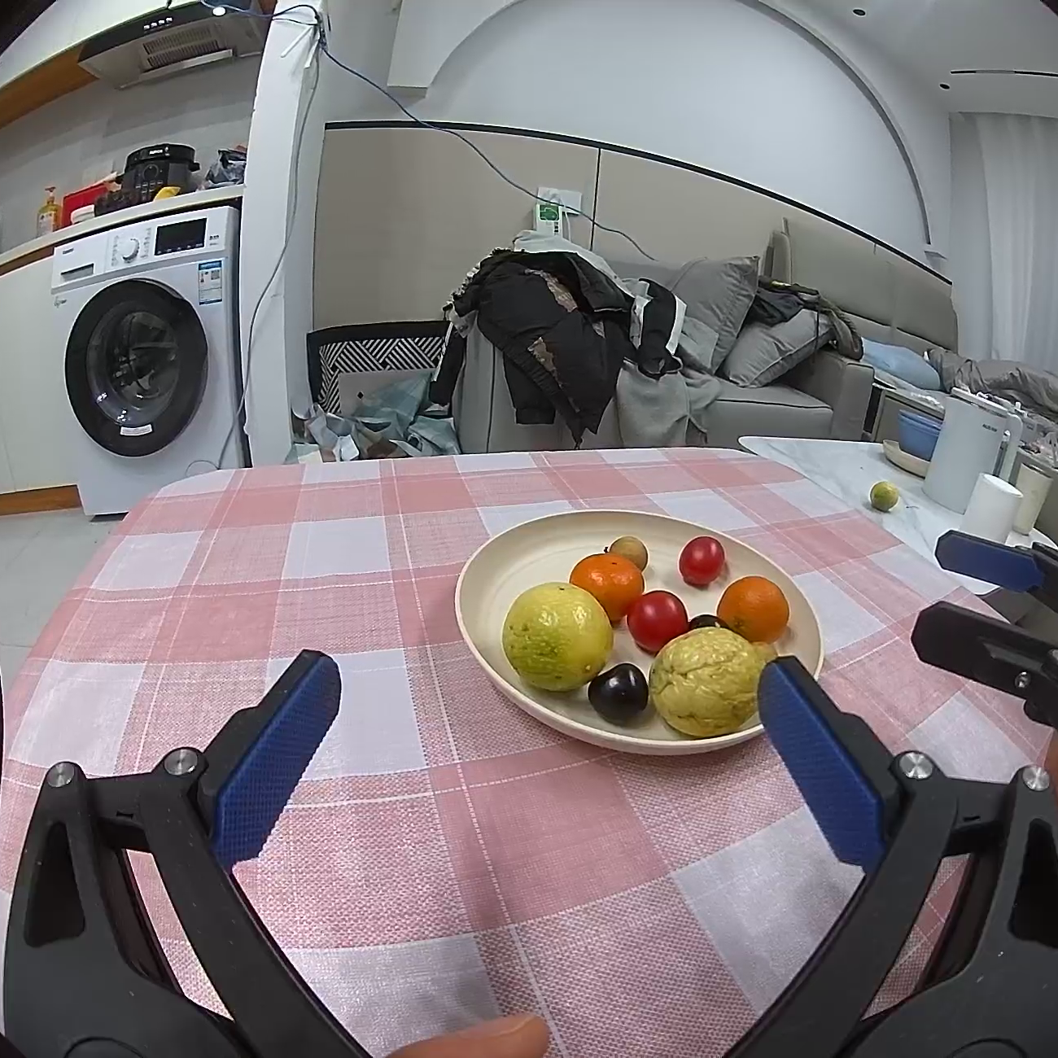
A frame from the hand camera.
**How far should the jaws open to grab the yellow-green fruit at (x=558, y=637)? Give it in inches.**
1.8 in

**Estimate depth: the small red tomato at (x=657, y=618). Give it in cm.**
23.9 cm

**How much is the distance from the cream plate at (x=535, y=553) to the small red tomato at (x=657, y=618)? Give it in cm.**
9.8 cm

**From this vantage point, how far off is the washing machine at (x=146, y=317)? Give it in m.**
0.921 m

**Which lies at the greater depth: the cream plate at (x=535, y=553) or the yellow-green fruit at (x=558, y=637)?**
The cream plate

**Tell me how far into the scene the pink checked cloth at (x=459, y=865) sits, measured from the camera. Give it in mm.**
141 mm

